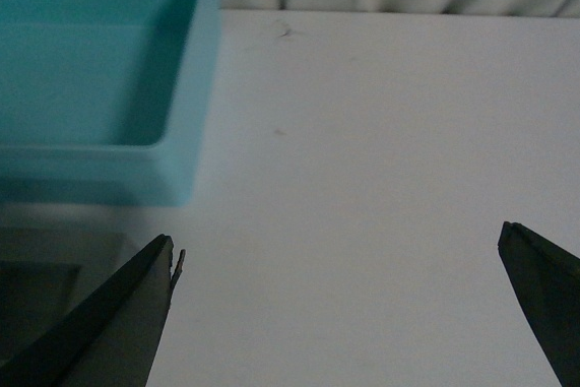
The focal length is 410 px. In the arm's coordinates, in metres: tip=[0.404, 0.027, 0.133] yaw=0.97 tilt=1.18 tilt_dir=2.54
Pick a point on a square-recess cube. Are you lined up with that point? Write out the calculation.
Square-recess cube: at (22, 250)
Going straight down, the gripper lands at: (296, 378)
Error right in the picture ≈ -0.165 m
Error up in the picture ≈ 0.053 m
Picture right, in the arm's axes = (cos(yaw), sin(yaw)) = (cos(0.97), sin(0.97)) = (0.565, 0.825)
Picture up, in the arm's axes = (-sin(yaw), cos(yaw)) = (-0.825, 0.565)
Move = error right × picture right + error up × picture up = -0.165 × (0.565, 0.825) + 0.053 × (-0.825, 0.565) = (-0.137, -0.106) m
Goal = tip + move = (0.404, 0.027) + (-0.137, -0.106) = (0.267, -0.079) m
Distance to move = √((-0.137)² + (-0.106)²) = 0.173 m
Lined up (within 0.02 m)? 0.173 ≥ 0.02, so no
